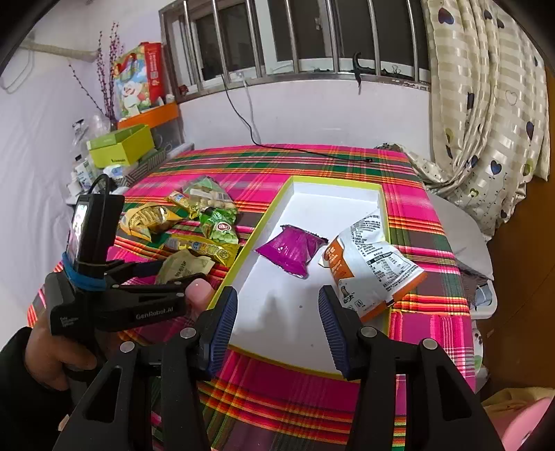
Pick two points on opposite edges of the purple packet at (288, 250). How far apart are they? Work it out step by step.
Actual size ~ 4.9 cm
Edge pixels: (279, 266), (302, 229)
Apparent size = sqrt((302 - 279)**2 + (266 - 229)**2) = 44 px
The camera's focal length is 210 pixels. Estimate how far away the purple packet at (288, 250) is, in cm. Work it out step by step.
Depth = focal length * actual size / apparent size = 210 * 4.9 / 44 = 23.4 cm
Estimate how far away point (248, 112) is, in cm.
71.9
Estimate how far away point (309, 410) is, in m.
0.127
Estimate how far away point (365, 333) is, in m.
0.073
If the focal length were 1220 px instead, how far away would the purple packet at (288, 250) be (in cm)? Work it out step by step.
Depth = focal length * actual size / apparent size = 1220 * 4.9 / 44 = 135.9 cm
